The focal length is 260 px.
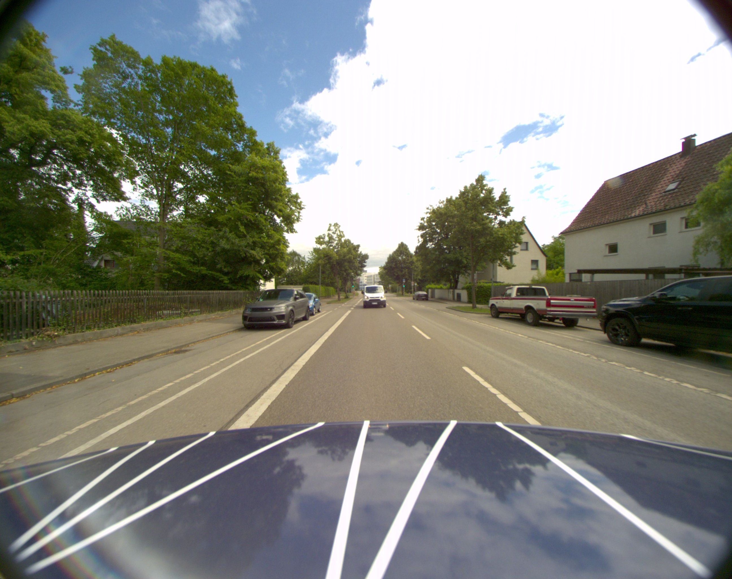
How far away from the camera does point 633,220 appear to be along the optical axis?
1661 cm

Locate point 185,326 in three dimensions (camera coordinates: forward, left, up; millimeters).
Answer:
(11022, 7786, -1481)

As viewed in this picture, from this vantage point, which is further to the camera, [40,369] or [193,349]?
[193,349]

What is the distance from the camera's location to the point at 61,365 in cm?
563

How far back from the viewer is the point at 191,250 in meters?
17.9

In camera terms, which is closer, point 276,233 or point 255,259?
point 255,259

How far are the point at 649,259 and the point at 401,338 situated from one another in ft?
59.3

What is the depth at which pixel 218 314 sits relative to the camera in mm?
13653

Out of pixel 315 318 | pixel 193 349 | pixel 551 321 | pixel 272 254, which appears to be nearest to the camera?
pixel 193 349

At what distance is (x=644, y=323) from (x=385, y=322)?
9.05 m

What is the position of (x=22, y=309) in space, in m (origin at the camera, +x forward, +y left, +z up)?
(6.06, 8.14, -0.42)

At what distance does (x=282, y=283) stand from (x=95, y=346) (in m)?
50.8

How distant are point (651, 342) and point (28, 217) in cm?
3571

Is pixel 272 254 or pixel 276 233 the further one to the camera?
pixel 276 233

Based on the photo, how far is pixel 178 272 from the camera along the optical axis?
58.0 ft

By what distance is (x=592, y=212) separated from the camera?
813 inches

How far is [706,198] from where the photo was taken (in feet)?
34.1

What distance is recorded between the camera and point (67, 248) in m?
18.0

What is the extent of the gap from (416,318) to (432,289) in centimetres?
3668

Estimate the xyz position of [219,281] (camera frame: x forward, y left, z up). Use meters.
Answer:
(18.27, 10.54, 0.78)

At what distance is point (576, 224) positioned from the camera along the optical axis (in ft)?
69.4

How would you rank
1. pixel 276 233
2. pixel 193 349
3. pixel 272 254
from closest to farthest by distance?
pixel 193 349 < pixel 272 254 < pixel 276 233

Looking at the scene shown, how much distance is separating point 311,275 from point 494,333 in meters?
49.9
